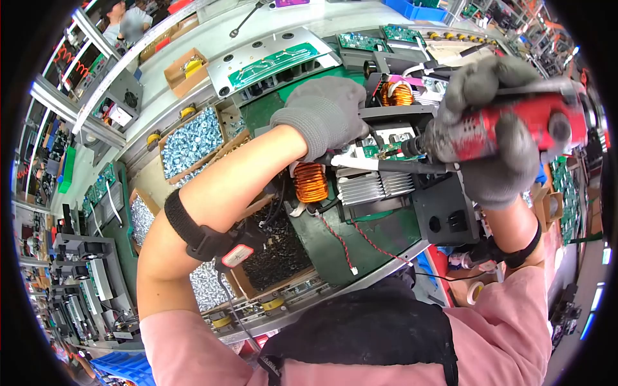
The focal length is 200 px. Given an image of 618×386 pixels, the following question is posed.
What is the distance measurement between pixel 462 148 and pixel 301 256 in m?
0.37

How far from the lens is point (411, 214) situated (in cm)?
36.2

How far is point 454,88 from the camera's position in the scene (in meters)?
0.09

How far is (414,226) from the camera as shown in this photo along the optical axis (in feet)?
1.18

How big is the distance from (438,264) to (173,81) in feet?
4.44

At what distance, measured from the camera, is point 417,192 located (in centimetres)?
36.6

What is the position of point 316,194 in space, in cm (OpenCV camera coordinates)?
(0.3, -0.4, 29.2)

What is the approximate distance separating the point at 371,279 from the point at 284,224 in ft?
0.72

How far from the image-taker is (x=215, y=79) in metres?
0.35

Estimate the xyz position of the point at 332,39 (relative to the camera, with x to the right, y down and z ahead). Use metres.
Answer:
(0.055, -0.473, 0.454)

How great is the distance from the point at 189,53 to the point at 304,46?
0.43 m

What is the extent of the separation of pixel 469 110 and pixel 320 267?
0.33 meters

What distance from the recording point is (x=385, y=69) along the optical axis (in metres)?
0.26

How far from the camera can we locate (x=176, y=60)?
432 mm

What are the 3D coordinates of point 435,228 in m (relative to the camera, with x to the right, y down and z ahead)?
(0.218, 0.057, 0.306)

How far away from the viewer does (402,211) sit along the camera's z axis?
36.3cm

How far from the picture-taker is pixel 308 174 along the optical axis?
281mm
